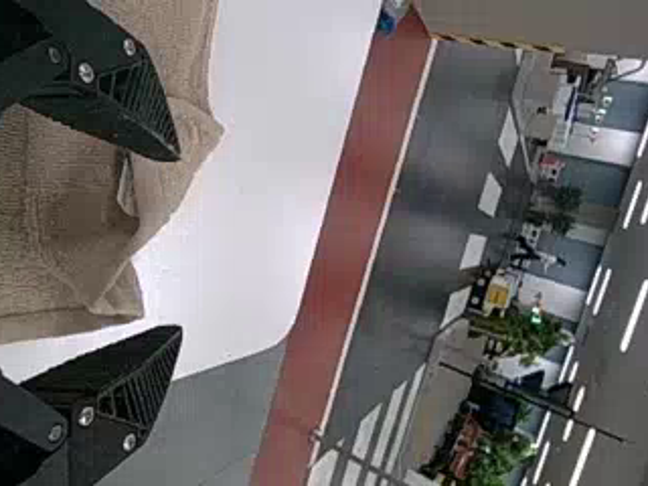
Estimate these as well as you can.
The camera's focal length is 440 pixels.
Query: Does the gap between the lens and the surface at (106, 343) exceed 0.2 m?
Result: Yep
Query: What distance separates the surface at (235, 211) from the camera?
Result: It's roughly 0.38 m from the lens.
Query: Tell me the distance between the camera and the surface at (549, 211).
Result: 13.52 m from the camera.
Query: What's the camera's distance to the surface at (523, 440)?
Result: About 11.62 m from the camera.
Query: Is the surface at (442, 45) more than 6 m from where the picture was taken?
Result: Nope
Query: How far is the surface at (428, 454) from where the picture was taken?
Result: The depth is 8.87 m.
